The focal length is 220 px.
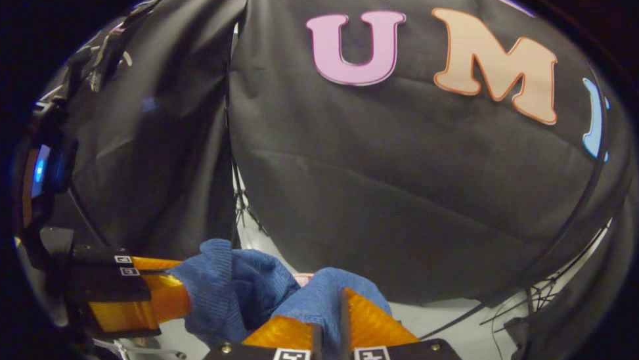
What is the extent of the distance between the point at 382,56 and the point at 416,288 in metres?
0.88

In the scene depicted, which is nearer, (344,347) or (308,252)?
(344,347)

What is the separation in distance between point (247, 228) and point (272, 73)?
2.831 feet

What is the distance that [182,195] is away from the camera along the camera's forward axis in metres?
0.68

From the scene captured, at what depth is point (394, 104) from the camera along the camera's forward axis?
462 millimetres

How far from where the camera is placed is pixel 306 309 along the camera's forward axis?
0.308 feet

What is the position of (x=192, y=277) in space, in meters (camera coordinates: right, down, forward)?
(-0.082, 0.066, 0.101)

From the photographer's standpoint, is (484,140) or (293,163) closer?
(484,140)

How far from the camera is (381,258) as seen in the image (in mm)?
666

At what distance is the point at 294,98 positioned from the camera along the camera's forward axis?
1.962 feet

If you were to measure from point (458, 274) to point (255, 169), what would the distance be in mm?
858

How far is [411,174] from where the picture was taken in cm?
50.4

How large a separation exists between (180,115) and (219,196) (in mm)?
406

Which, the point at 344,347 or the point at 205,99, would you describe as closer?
the point at 344,347

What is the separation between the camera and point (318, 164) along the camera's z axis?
640 mm

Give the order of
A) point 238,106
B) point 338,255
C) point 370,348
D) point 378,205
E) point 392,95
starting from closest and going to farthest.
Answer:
point 370,348 → point 392,95 → point 378,205 → point 238,106 → point 338,255

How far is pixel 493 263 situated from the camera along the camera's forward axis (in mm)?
444

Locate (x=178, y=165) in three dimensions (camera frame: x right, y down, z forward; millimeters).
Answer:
(-492, -76, 619)

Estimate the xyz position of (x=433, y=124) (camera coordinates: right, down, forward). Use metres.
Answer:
(0.262, -0.157, 0.428)

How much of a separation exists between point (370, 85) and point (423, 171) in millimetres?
278

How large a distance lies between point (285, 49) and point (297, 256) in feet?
3.11

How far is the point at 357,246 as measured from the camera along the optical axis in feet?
2.29

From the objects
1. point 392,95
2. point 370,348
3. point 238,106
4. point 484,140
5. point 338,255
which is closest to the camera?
point 370,348
